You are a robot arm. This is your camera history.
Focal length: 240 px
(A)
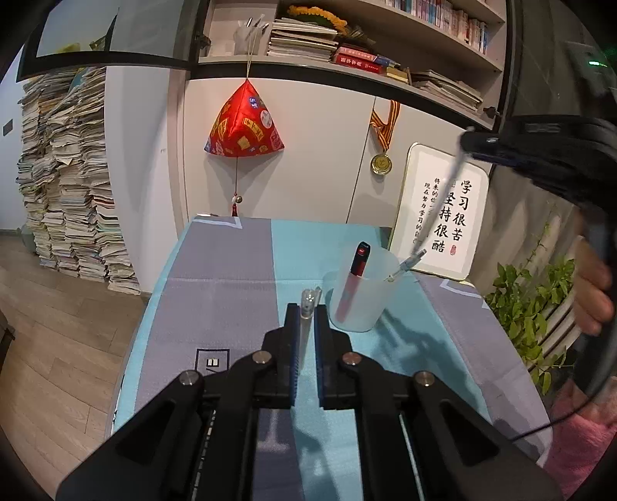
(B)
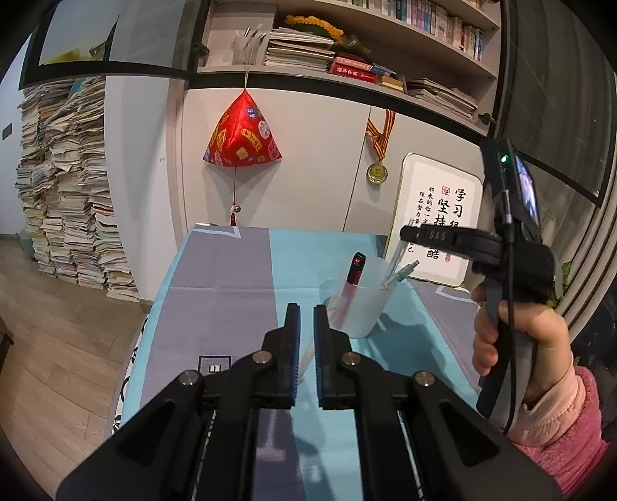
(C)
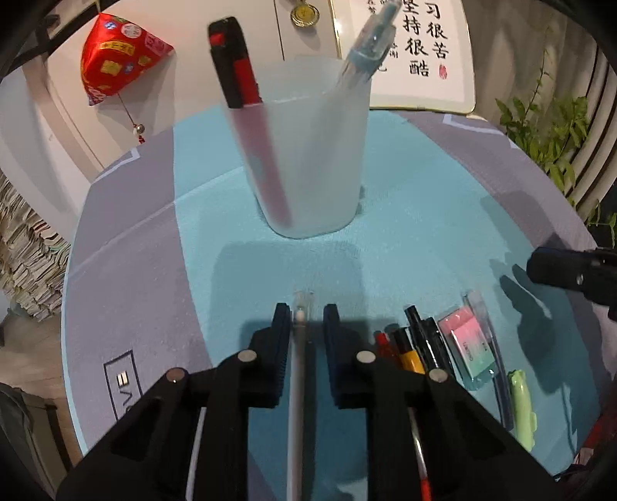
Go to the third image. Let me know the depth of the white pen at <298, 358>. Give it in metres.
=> 0.114 meters.
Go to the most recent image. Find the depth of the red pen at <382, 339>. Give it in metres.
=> It's roughly 0.112 meters from the lens.
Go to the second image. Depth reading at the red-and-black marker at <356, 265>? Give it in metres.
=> The red-and-black marker at <356, 265> sits about 0.236 meters away.
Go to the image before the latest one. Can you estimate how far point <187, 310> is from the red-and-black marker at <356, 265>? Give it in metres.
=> My estimate is 0.230 meters.
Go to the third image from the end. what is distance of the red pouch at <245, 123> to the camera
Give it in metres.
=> It's about 0.424 meters away.
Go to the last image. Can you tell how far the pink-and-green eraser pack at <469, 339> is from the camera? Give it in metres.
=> It's 0.100 meters away.
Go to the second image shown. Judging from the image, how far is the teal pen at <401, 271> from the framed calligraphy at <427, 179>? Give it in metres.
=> The distance is about 0.259 meters.
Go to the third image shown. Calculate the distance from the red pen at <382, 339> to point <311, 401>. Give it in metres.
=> ~0.049 meters
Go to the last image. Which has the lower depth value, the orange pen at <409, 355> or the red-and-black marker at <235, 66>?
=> The red-and-black marker is closer to the camera.
